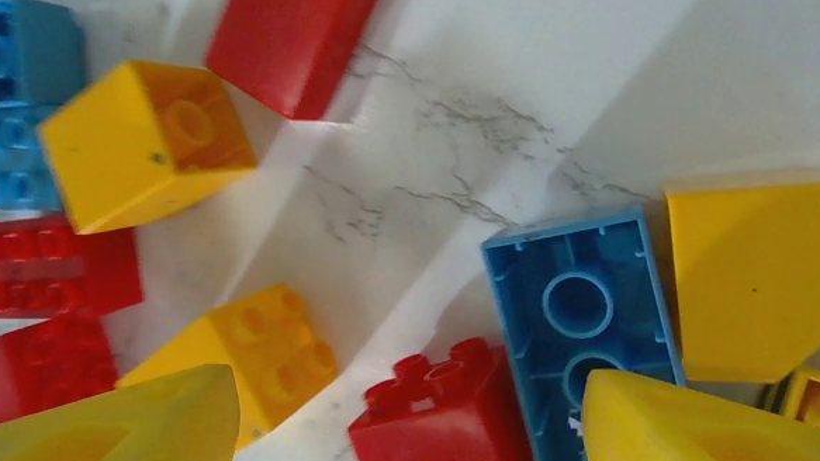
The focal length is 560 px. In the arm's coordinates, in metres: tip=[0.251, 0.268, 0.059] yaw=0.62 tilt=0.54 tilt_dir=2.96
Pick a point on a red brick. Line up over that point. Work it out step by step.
Red brick: at (443, 447)
Spot straight below the gripper: (472, 335)
Offset right in the image ~ 0.000 m
Offset up in the image ~ -0.017 m
Image right, in the arm's axes = (cos(yaw), sin(yaw)) = (cos(0.62), sin(0.62)) = (0.814, 0.581)
Image up, in the arm's axes = (-sin(yaw), cos(yaw)) = (-0.581, 0.814)
Move = offset right * image right + offset up * image up = 0.000 * (0.814, 0.581) + (-0.017) * (-0.581, 0.814) = (0.010, -0.014) m
New position = tip + move = (0.251, 0.268) + (0.010, -0.014) = (0.261, 0.254) m
Distance to move = sqrt(0.010**2 + (-0.014)**2) = 0.017 m
Lined up to begin with (within 0.02 m)? 0.017 < 0.02, so yes
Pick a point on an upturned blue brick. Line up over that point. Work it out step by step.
Upturned blue brick: at (584, 326)
Spot straight below the gripper: (472, 335)
Offset right in the image ~ 0.025 m
Offset up in the image ~ 0.007 m
Image right, in the arm's axes = (cos(yaw), sin(yaw)) = (cos(0.62), sin(0.62)) = (0.814, 0.581)
Image up, in the arm's axes = (-sin(yaw), cos(yaw)) = (-0.581, 0.814)
Move = offset right * image right + offset up * image up = 0.025 * (0.814, 0.581) + 0.007 * (-0.581, 0.814) = (0.016, 0.020) m
New position = tip + move = (0.251, 0.268) + (0.016, 0.020) = (0.267, 0.288) m
Distance to move = sqrt(0.016**2 + 0.020**2) = 0.026 m
Lined up to begin with (within 0.02 m)? 0.026 >= 0.02, so no
